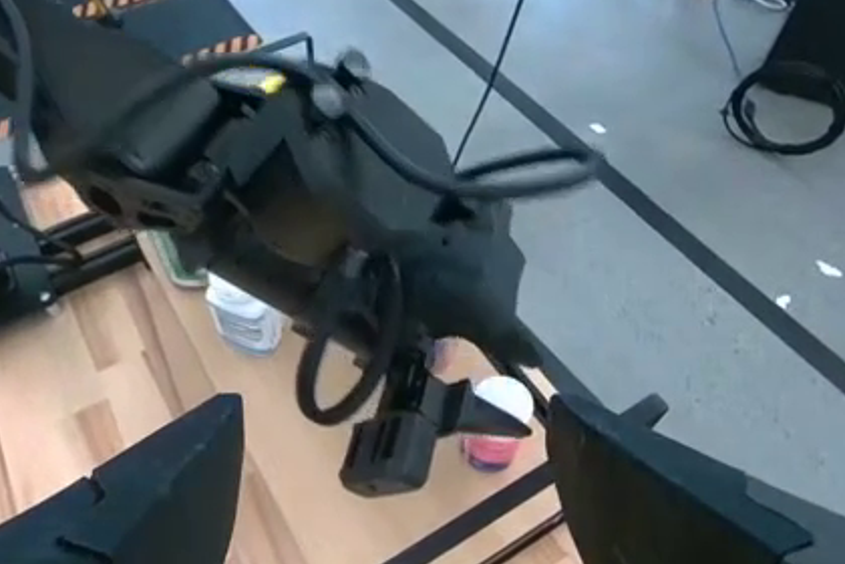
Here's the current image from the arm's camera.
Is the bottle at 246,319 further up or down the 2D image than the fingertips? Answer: The bottle at 246,319 is further up in the 2D image.
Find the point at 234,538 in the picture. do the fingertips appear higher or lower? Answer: The fingertips are higher in the picture.
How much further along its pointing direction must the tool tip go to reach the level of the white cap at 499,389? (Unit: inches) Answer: Close to 9.5 inches.
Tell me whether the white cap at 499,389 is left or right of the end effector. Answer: My answer: right.
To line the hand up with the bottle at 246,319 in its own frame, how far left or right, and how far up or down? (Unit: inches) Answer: The gripper should go 3.2 inches left and 5.1 inches down.
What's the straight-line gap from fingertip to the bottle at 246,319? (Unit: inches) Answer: It measures 15.5 inches.
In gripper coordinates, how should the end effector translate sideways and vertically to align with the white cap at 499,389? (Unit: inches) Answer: Go 3.2 inches right and 4.8 inches down.
